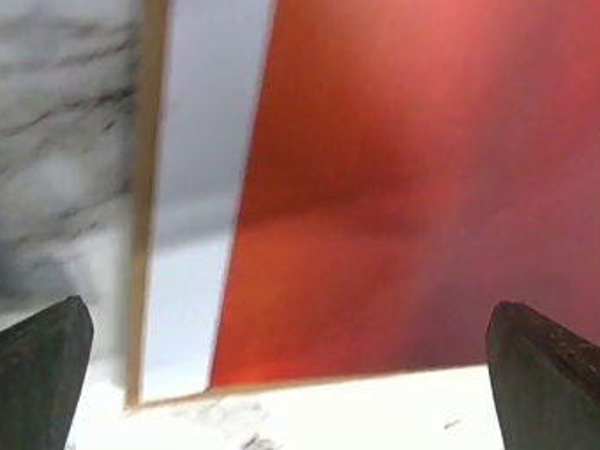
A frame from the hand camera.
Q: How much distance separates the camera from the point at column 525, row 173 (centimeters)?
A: 16.4 cm
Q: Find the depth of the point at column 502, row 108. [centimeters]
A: 15.0 cm
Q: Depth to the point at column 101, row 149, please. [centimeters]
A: 13.3 cm
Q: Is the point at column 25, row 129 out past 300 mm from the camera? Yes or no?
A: no
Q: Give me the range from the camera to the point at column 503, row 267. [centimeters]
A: 18.3 cm
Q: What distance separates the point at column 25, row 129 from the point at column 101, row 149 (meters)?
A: 0.014 m
